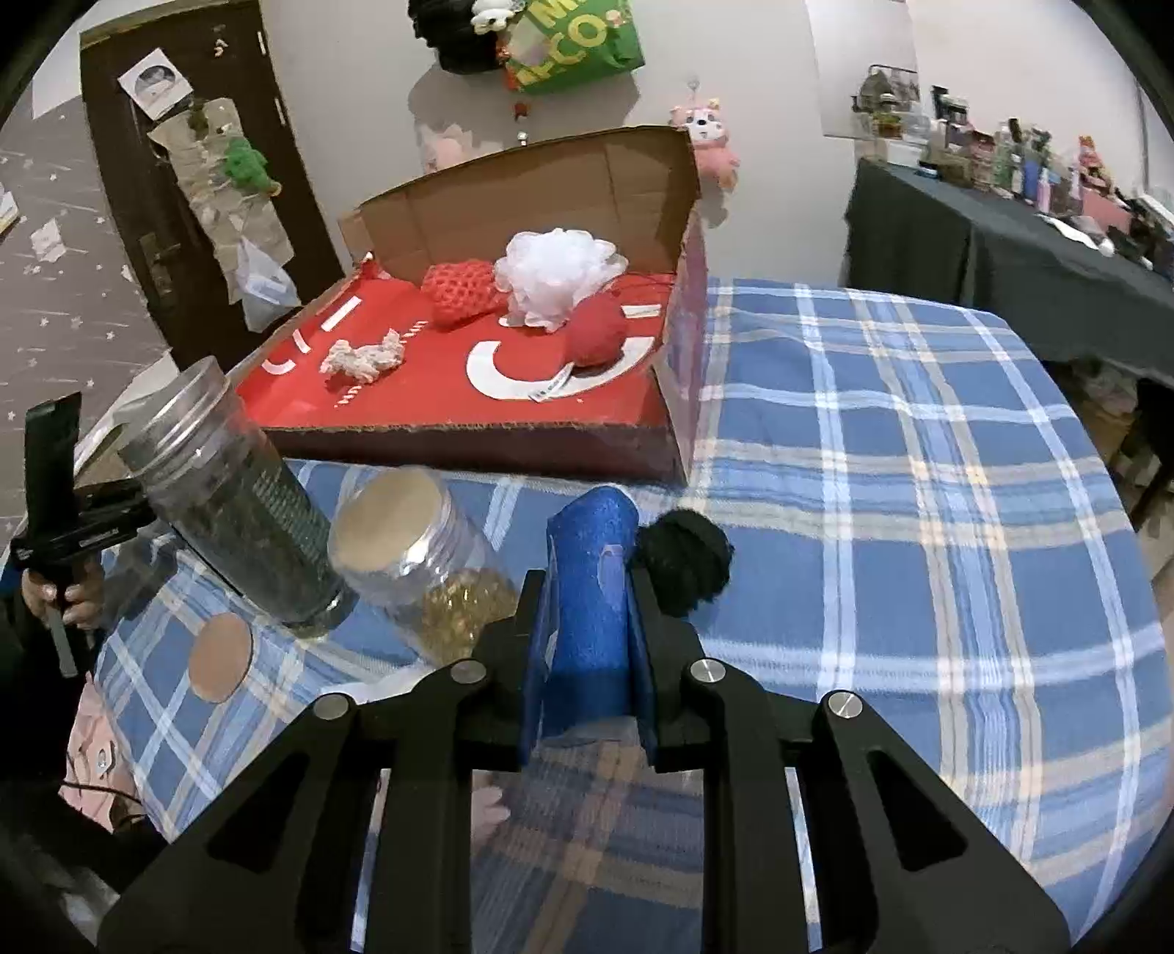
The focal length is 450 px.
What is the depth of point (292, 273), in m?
1.316
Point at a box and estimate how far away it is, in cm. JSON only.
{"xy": [478, 448], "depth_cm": 21.0}
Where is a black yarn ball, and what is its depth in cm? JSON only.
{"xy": [683, 562], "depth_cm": 14.3}
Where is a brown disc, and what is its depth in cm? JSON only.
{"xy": [221, 657], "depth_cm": 16.7}
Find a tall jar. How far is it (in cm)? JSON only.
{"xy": [235, 507], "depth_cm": 13.2}
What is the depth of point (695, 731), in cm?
6.4
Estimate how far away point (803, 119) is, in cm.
79.8
